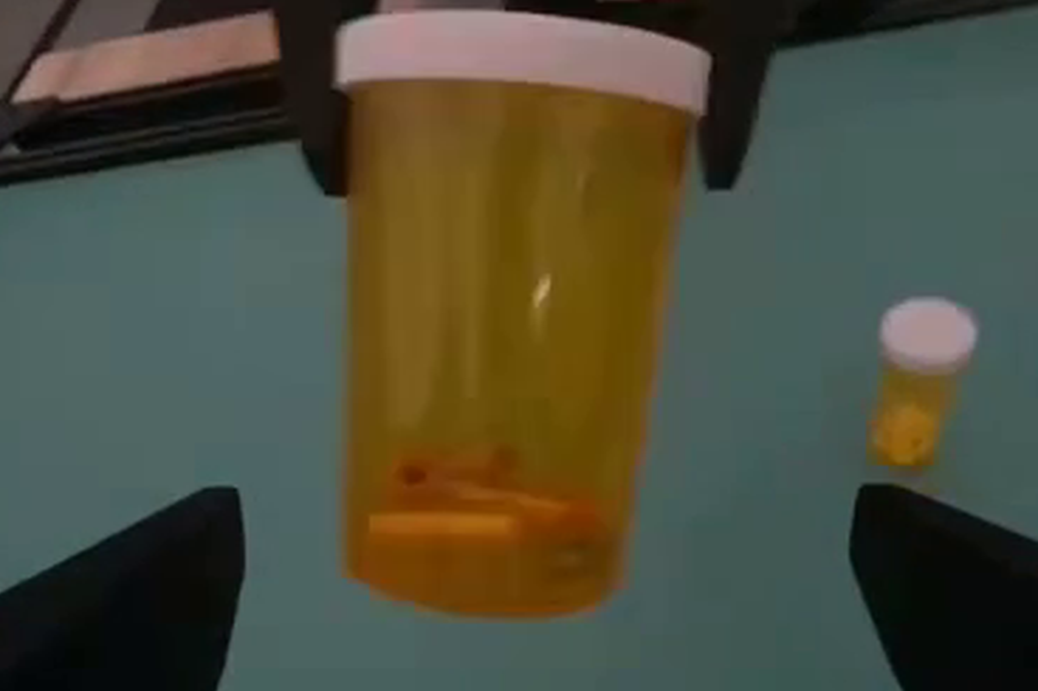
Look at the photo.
Before I do anything, I need to know how wide the orange medicine bottle is. (in cm) Just the number.
3.7
Report the longest visible dimension of the orange medicine bottle. (in cm) Just the number.
6.6
